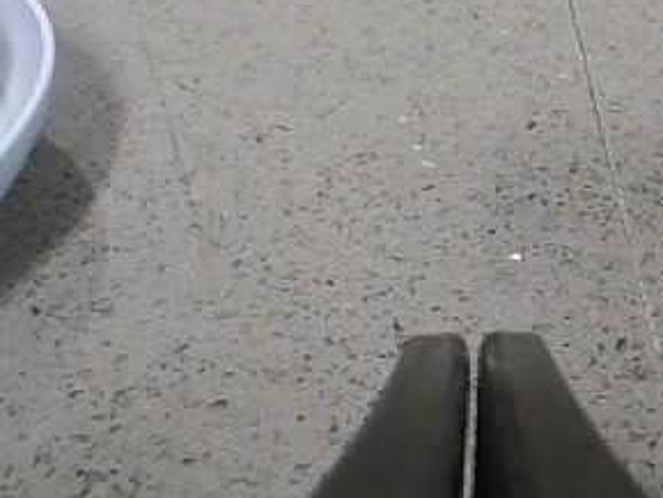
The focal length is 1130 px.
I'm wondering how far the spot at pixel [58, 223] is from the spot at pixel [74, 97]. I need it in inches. 2.5
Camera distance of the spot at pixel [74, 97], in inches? 13.6
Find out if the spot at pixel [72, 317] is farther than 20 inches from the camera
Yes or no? no
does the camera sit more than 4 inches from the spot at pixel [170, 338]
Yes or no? yes
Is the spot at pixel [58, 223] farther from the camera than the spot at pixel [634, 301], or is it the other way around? spot at pixel [58, 223]
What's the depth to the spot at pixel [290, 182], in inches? 11.7
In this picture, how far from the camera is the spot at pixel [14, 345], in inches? 10.3
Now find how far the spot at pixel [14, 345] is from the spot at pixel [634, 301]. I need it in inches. 5.3
